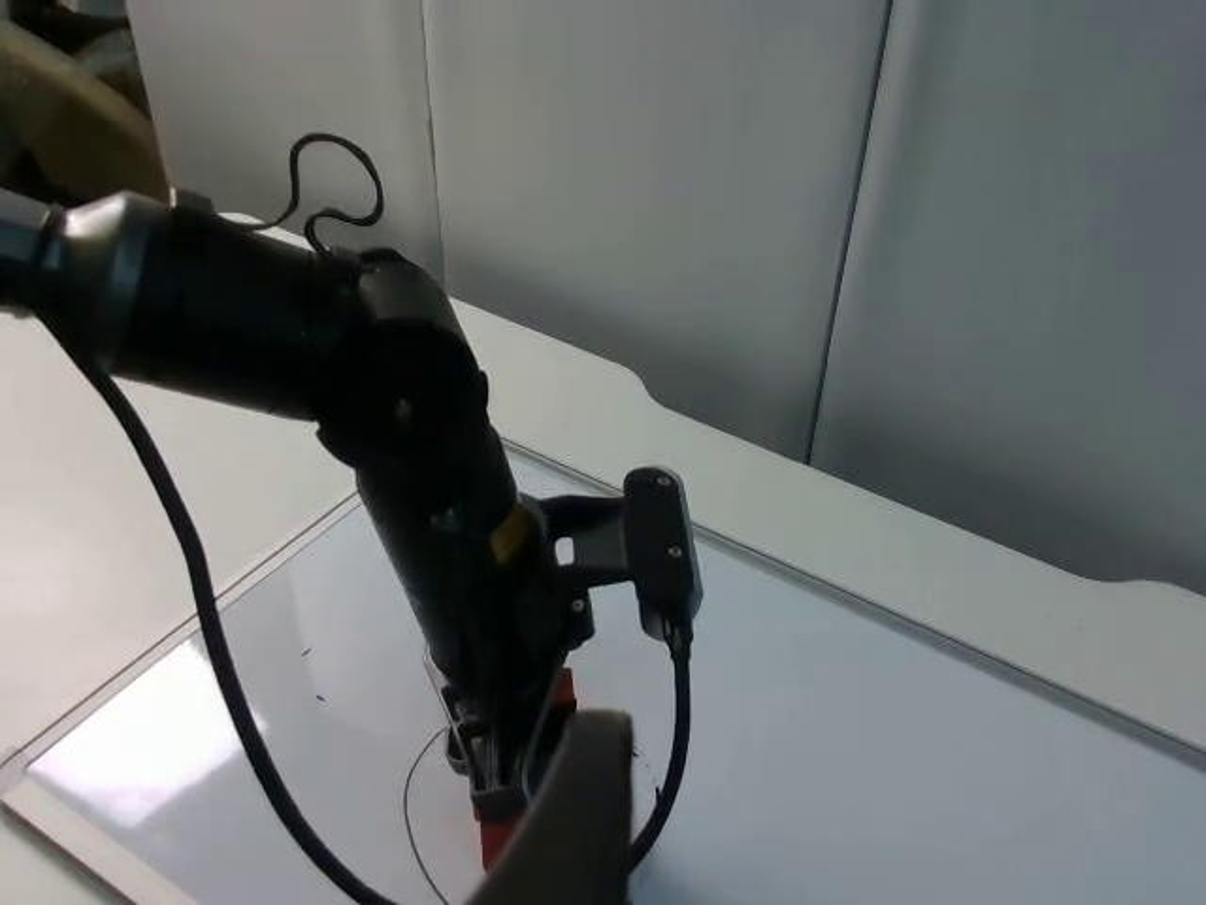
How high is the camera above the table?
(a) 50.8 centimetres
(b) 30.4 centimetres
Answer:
a
